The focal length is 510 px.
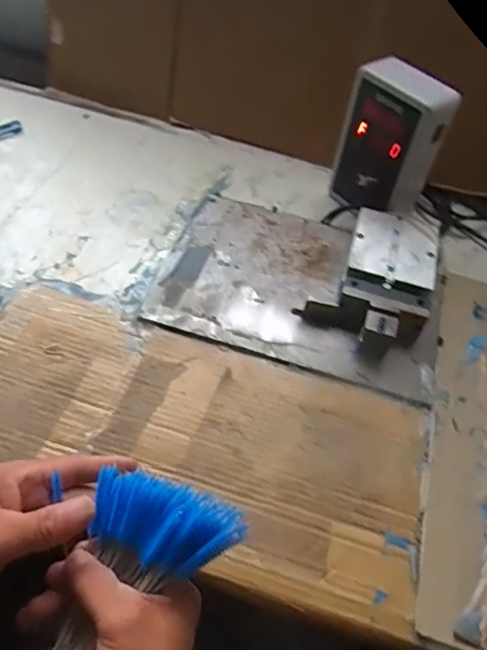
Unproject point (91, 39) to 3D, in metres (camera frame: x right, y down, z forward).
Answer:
(-0.246, -0.462, 0.828)

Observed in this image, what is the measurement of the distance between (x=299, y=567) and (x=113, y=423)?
0.677 feet

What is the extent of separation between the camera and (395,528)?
43.7 centimetres

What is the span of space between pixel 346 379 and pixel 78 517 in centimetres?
29.8

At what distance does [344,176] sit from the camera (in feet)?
2.25

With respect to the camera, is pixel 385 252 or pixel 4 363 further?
pixel 385 252

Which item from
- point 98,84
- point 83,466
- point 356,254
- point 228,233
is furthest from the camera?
point 98,84

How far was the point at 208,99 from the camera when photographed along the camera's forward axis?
78.2cm

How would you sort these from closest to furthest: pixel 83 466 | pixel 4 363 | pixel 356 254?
1. pixel 83 466
2. pixel 4 363
3. pixel 356 254

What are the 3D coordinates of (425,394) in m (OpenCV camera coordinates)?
(0.185, 0.071, 0.518)

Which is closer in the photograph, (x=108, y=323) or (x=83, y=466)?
(x=83, y=466)

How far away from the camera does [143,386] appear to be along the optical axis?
19.76 inches

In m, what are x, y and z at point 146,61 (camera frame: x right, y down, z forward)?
(-0.164, -0.442, 0.860)

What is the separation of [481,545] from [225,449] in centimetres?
23.2

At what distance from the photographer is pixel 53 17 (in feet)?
2.68

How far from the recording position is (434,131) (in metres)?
0.58

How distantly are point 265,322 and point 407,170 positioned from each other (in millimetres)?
259

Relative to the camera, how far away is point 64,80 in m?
0.88

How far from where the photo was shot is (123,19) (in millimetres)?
809

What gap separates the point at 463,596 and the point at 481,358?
0.821 feet

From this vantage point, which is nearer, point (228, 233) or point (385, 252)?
point (385, 252)

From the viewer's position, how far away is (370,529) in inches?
17.10

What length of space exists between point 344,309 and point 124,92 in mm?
621
